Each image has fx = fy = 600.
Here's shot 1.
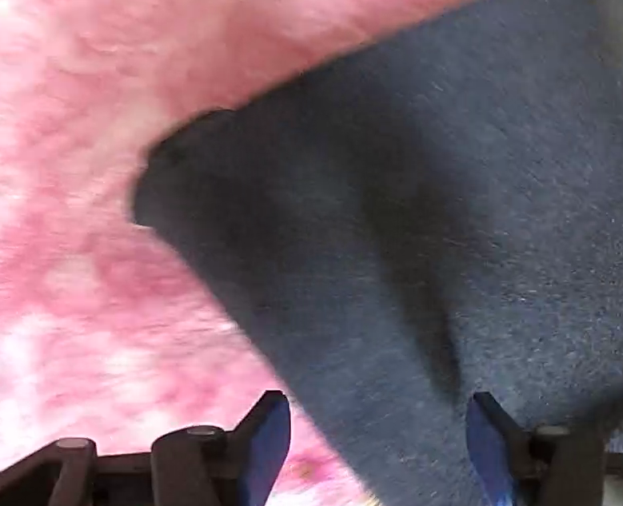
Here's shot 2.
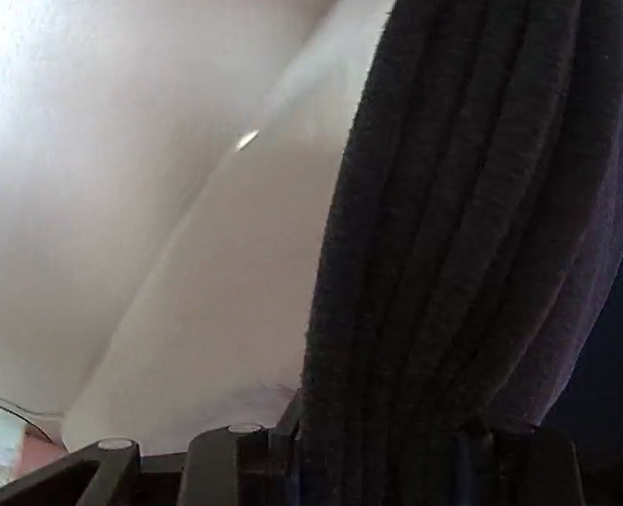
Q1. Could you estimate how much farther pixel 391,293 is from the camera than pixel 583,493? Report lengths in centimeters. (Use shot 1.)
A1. 13.4 centimeters.

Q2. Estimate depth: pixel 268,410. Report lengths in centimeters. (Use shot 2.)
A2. About 84.6 centimeters from the camera.

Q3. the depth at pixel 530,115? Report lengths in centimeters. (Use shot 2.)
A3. That's 9.8 centimeters.

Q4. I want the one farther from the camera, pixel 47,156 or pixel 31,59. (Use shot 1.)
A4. I think pixel 31,59.

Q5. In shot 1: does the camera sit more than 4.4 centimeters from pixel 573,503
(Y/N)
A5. Y.

